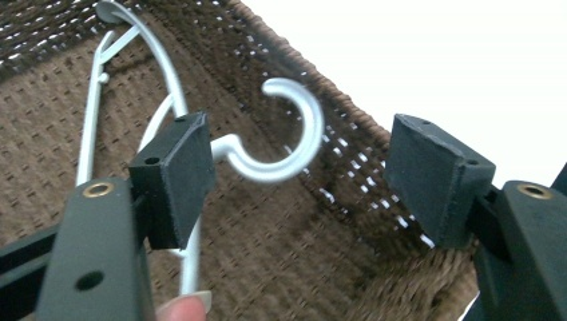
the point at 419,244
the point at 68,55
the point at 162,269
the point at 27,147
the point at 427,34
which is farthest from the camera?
the point at 427,34

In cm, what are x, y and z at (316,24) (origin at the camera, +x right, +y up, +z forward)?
(3.8, 16.0, 34.0)

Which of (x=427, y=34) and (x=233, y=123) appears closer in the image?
(x=233, y=123)

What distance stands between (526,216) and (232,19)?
0.617 ft

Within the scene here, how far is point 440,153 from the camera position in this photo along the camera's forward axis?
0.085m

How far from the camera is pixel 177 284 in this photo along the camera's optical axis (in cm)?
21.2

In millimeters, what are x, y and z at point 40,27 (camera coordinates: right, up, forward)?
(-232, 128, 276)

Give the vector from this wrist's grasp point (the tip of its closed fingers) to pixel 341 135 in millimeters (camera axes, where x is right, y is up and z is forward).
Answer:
(29, 10, 62)

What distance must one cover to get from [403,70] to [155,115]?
0.862 feet

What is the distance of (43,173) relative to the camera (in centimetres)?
23.8

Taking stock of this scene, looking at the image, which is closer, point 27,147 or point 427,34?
point 27,147

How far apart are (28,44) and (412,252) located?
14.95 inches

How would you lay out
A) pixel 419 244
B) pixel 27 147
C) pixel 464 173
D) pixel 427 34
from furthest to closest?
pixel 427 34 > pixel 27 147 > pixel 419 244 > pixel 464 173

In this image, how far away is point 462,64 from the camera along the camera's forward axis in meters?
0.332

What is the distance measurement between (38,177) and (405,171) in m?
0.280

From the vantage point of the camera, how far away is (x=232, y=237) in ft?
0.751

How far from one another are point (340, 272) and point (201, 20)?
0.228m

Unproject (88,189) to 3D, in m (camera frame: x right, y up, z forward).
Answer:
(-0.049, -0.007, 0.073)

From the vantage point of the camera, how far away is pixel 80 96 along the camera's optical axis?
0.270 meters

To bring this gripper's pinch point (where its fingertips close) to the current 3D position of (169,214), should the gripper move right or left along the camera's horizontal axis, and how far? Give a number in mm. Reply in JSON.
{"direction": "left", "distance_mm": 36}

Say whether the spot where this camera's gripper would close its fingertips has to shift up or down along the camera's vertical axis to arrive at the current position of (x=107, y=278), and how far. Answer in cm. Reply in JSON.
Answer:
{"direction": "down", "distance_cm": 2.5}

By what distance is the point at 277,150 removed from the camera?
0.854 feet

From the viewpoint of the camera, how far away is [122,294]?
0.047 meters

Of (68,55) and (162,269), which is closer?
(162,269)

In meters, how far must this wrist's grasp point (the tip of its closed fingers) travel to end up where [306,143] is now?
0.073

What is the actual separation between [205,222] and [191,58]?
0.561 feet

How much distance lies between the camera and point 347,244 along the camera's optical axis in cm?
23.4
